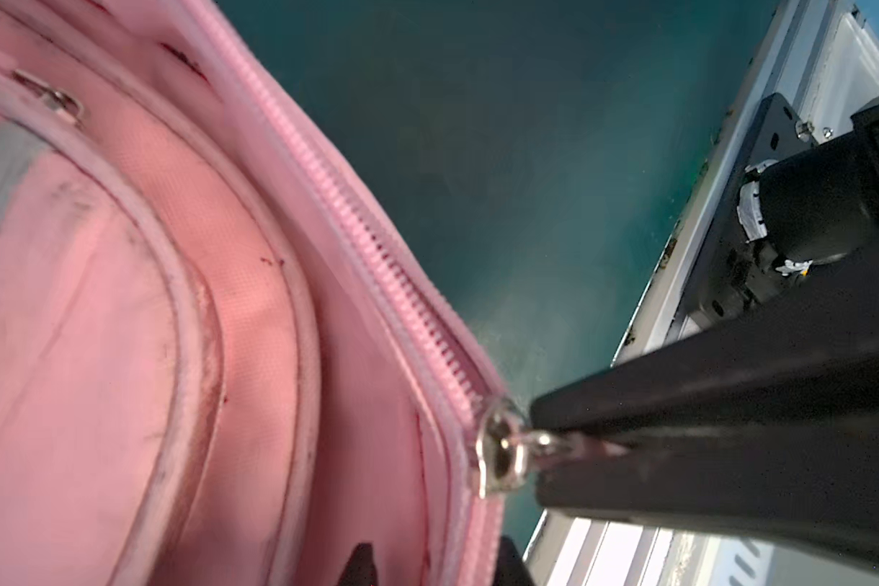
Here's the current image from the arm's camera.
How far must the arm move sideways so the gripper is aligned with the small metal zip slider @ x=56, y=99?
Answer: Taken left-right from the claw, the small metal zip slider @ x=56, y=99 is located 4 inches left.
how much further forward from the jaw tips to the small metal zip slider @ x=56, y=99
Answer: Looking down the gripper's axis, the fingertips are behind the small metal zip slider @ x=56, y=99 by 3 inches.
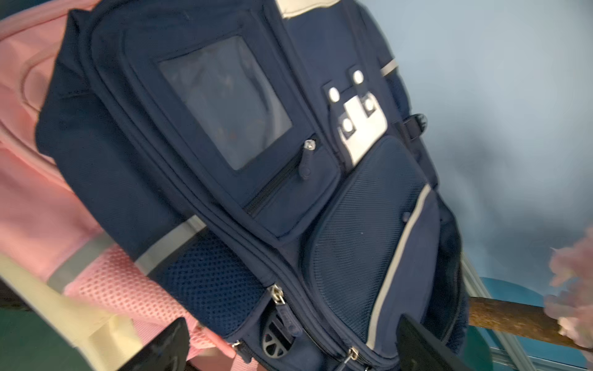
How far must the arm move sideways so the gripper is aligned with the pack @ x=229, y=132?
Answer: Taken left-right from the claw, the pack @ x=229, y=132 is located 2 inches left.
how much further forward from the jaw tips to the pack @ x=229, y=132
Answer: Looking down the gripper's axis, the fingertips are behind the pack @ x=229, y=132 by 4 inches.
